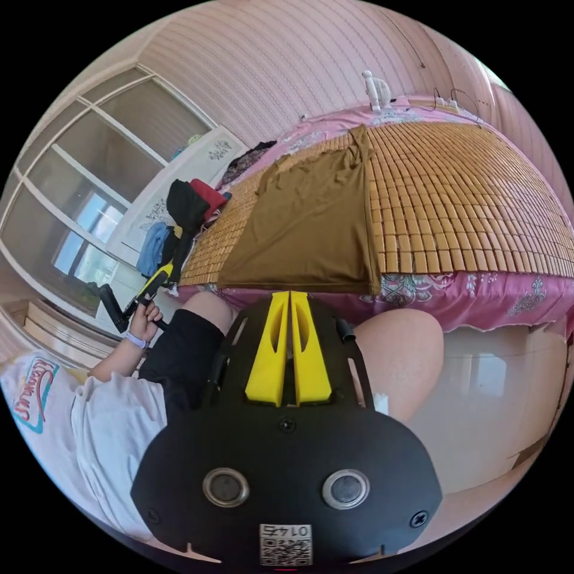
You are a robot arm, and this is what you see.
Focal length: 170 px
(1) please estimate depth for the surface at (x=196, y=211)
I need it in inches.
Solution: About 30.0 in.
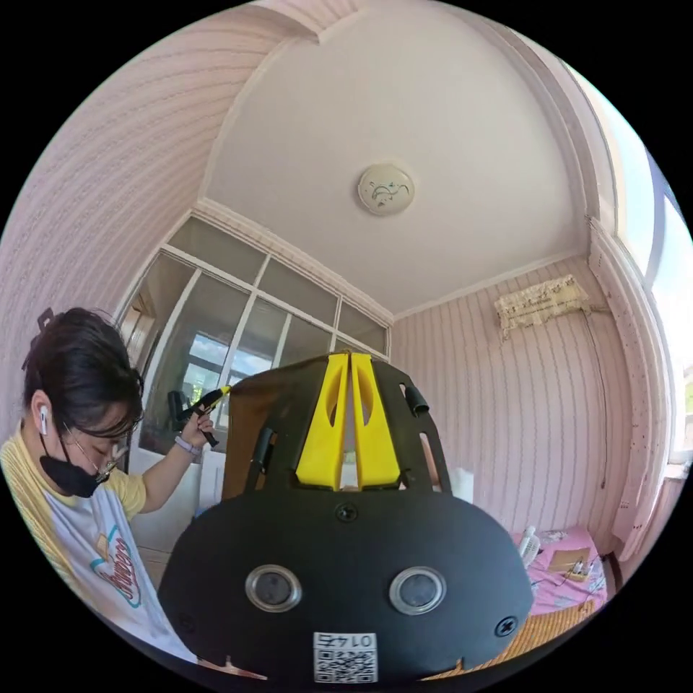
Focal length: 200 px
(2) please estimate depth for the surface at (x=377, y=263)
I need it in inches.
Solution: About 95.8 in.
